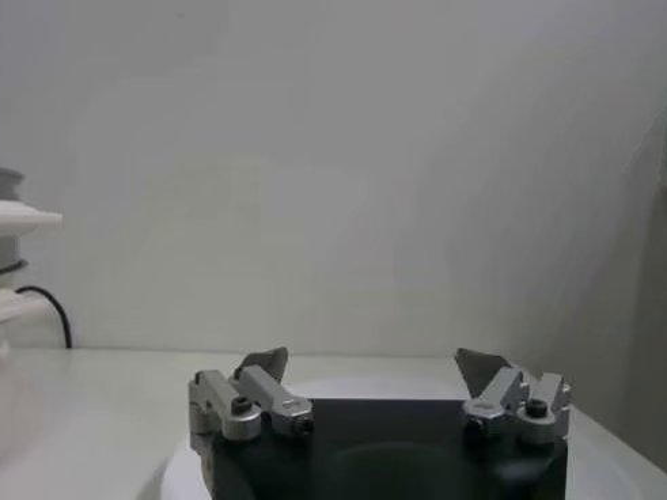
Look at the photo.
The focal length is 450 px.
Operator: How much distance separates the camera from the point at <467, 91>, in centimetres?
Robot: 60.8 centimetres
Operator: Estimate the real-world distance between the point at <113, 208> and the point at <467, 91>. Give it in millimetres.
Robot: 511 millimetres
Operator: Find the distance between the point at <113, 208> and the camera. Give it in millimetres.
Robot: 615 millimetres
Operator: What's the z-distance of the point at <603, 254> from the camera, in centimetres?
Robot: 63.3 centimetres
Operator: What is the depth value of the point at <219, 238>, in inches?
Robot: 24.3 inches
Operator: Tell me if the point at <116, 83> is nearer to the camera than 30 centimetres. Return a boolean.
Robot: False
